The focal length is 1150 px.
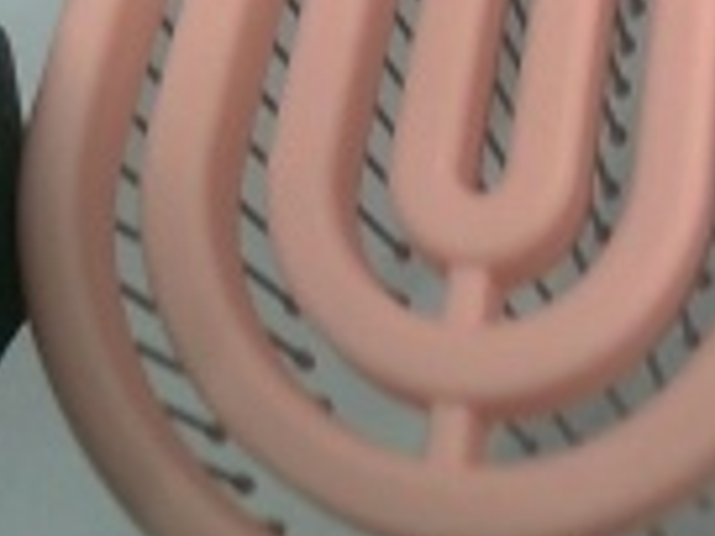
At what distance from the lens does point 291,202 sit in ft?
0.330

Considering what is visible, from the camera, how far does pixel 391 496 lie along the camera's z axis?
93 mm

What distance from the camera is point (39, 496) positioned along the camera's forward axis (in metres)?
0.172

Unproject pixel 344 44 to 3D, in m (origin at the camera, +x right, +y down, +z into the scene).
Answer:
(-0.001, -0.020, 0.099)

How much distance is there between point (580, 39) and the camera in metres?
0.097

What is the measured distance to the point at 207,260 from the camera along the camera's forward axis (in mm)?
91

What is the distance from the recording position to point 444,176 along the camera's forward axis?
3.85 inches

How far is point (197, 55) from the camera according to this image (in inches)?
3.63

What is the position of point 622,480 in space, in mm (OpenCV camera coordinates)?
(20, 16, 86)

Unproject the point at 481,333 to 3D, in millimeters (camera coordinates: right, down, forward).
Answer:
(10, 5, 93)

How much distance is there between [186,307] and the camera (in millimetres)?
89

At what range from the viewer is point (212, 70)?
0.092 meters
